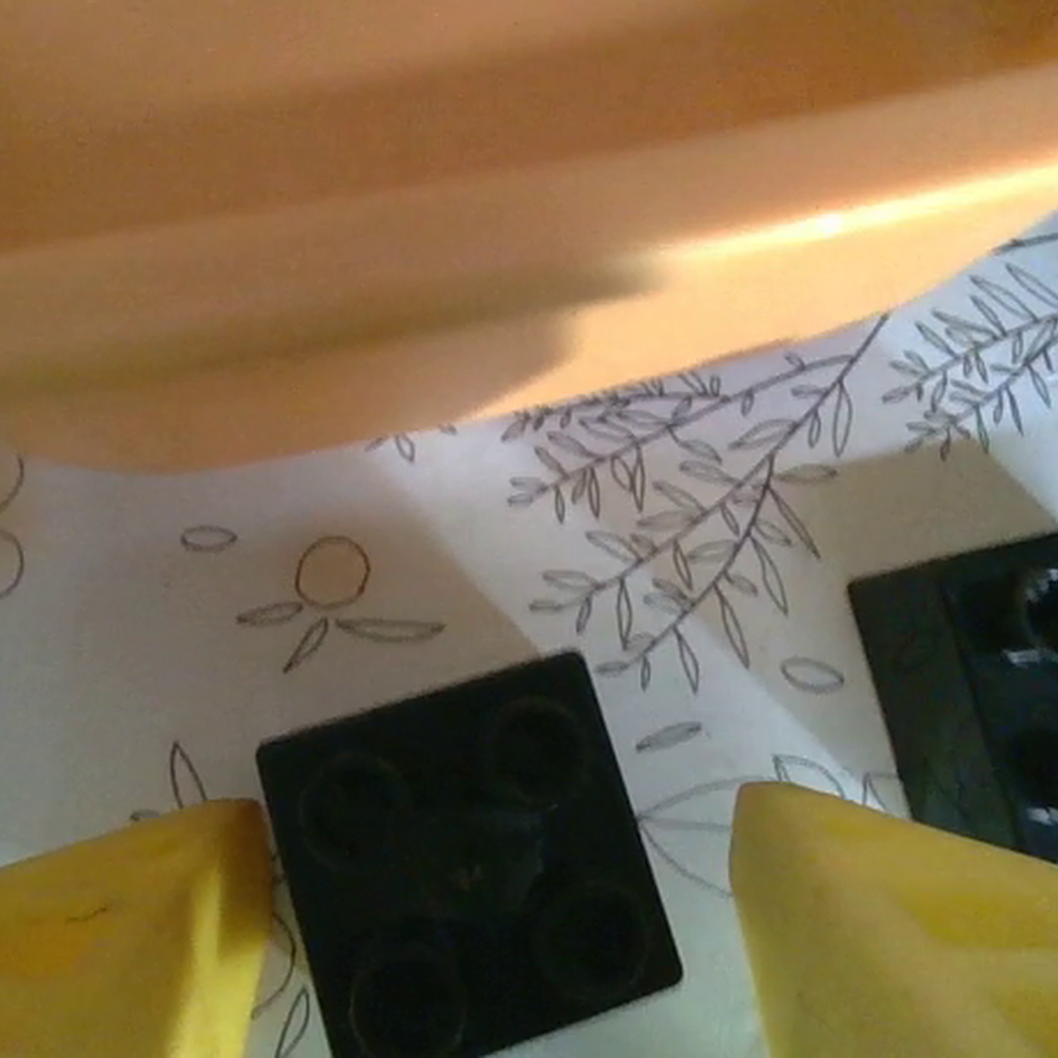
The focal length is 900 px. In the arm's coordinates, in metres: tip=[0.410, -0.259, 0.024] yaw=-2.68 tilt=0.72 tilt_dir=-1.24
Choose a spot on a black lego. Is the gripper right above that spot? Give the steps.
Black lego: pixel (469, 863)
Going straight down, the gripper lands at: (500, 834)
Offset right in the image ≈ -0.004 m
Offset up in the image ≈ -0.001 m
Image right, in the arm's axes = (cos(yaw), sin(yaw)) = (cos(-2.68), sin(-2.68)) = (-0.895, -0.445)
Image up, in the arm's axes = (-sin(yaw), cos(yaw)) = (0.445, -0.895)
Move = offset right × image right + offset up × image up = -0.004 × (-0.895, -0.445) + (-0.001) × (0.445, -0.895) = (0.003, 0.003) m
New position = tip + move = (0.410, -0.259) + (0.003, 0.003) = (0.413, -0.256) m
Distance to move = √(0.003² + 0.003²) = 0.004 m
Lined up (within 0.02 m)? 0.004 < 0.02, so yes
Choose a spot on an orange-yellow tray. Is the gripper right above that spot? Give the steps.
Orange-yellow tray: pixel (432, 206)
Going straight down, the gripper lands at: (500, 834)
Offset right in the image ≈ -0.009 m
Offset up in the image ≈ 0.033 m
Image right, in the arm's axes = (cos(yaw), sin(yaw)) = (cos(-2.68), sin(-2.68)) = (-0.895, -0.445)
Image up, in the arm's axes = (-sin(yaw), cos(yaw)) = (0.445, -0.895)
Move = offset right × image right + offset up × image up = -0.009 × (-0.895, -0.445) + 0.033 × (0.445, -0.895) = (0.023, -0.026) m
New position = tip + move = (0.410, -0.259) + (0.023, -0.026) = (0.433, -0.285) m
Distance to move = √(0.023² + (-0.026)²) = 0.035 m
Lined up (within 0.02 m)? 0.035 ≥ 0.02, so no
